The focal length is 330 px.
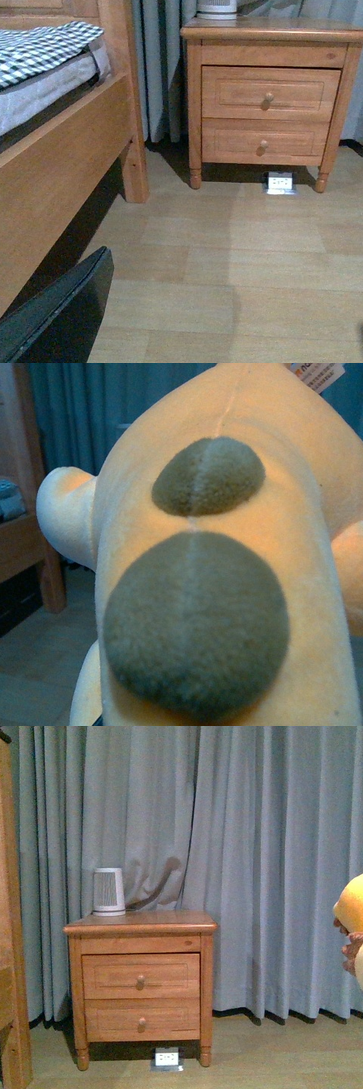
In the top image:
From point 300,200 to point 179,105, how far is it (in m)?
0.59

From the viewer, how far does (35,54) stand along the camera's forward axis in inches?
20.58

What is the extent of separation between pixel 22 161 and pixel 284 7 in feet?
3.36

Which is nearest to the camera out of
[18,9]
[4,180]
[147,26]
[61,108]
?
[4,180]

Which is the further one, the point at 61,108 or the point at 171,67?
the point at 171,67

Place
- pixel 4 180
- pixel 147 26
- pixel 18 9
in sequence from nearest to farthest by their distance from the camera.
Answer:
pixel 4 180, pixel 18 9, pixel 147 26

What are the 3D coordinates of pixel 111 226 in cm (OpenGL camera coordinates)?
(-19.5, -12.6, -94.4)

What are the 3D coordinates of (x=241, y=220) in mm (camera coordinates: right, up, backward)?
(174, -112, -935)

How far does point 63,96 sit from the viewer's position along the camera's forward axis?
59.8cm

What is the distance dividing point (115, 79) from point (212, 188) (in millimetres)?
468

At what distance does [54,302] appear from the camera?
7.6 centimetres

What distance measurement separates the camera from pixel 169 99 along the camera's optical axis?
1.29 meters

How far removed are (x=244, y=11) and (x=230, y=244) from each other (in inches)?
30.83

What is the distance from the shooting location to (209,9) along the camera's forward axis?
3.362 feet

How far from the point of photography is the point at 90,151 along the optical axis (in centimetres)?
65.4

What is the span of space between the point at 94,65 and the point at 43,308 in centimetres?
71.4

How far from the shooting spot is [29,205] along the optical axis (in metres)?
0.45

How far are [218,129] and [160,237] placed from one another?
354 millimetres

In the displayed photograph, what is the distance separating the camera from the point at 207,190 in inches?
42.67

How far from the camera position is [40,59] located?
52.0 cm

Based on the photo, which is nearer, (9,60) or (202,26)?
(9,60)

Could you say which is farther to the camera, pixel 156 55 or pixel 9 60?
pixel 156 55

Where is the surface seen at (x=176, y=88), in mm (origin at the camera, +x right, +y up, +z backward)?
(-16, 352, -1266)
